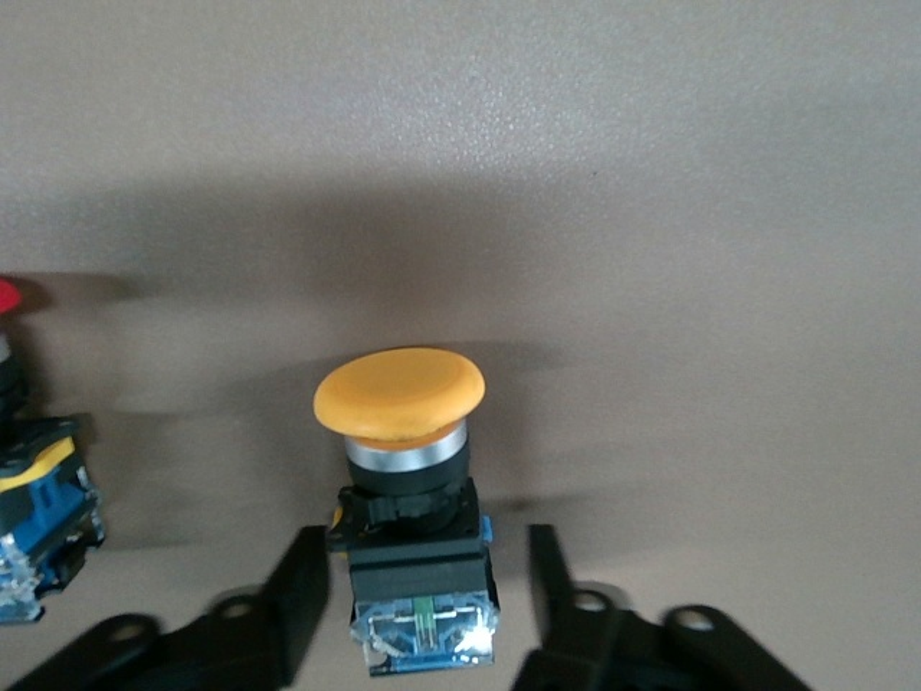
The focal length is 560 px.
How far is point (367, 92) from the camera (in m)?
0.126
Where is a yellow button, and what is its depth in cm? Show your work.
Position in the image: (400, 396)
Endpoints: (314, 397), (481, 397)
Size in pixels = 481 - 314 = 167 px
Actual size ≈ 3.9 cm
Depth = focal length · actual size / size in pixels = 560 · 3.9 / 167 = 13.1 cm
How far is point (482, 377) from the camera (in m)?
0.149
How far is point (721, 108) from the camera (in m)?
0.132
